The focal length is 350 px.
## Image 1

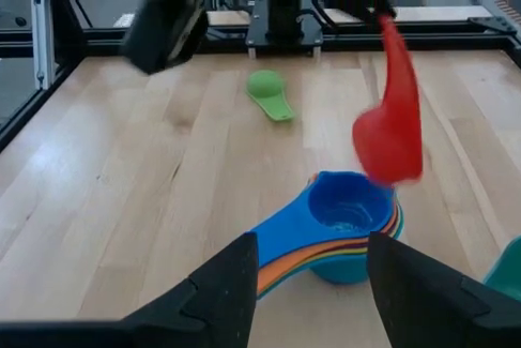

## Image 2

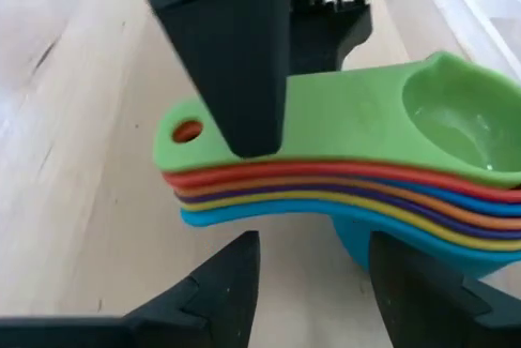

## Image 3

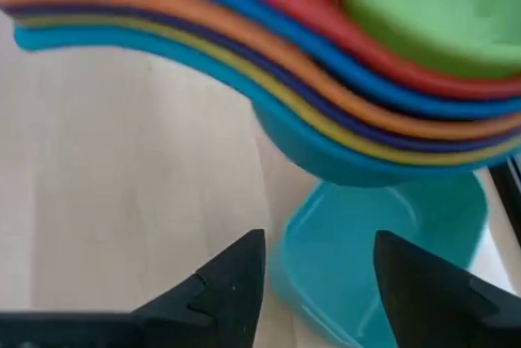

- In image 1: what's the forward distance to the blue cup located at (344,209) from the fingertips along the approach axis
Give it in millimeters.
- Roughly 175 mm ahead of the tips.
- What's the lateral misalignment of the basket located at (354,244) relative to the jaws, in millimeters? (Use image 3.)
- I'd say 41 mm to the right.
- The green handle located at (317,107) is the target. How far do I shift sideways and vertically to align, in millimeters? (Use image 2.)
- Approximately 1 mm to the left and 43 mm up.
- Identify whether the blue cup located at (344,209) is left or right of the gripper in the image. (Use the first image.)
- Right, no doubt.
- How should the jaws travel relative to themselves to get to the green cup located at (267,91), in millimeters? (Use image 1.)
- 34 mm to the left, 15 mm up and 403 mm forward, relative to the hand.
